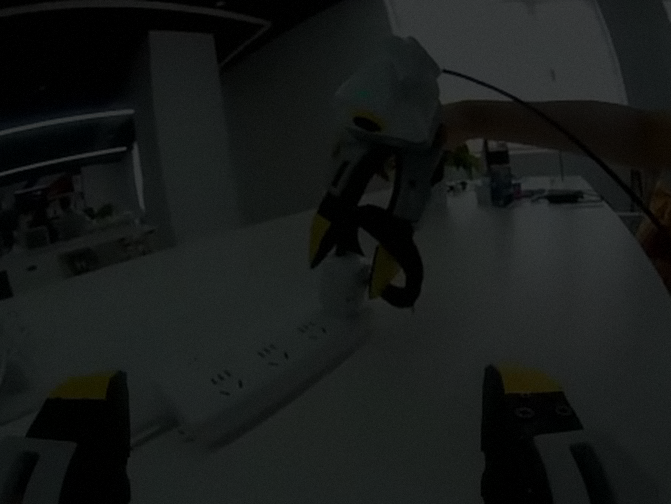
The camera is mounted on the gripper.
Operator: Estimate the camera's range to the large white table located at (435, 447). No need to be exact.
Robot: About 0.16 meters
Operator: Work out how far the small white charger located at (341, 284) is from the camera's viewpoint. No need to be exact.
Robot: About 0.28 meters
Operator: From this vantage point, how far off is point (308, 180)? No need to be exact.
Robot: About 3.19 meters
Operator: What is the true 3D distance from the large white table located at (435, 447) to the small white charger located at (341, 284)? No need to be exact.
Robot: About 0.16 meters
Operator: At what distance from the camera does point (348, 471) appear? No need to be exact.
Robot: About 0.15 meters
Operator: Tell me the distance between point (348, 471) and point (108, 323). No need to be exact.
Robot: About 0.42 meters
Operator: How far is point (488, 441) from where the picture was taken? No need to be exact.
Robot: About 0.07 meters
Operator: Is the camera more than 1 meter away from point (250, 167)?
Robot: Yes
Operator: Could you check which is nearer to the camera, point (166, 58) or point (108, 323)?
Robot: Point (108, 323)
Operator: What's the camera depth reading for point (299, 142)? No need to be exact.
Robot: About 3.10 meters
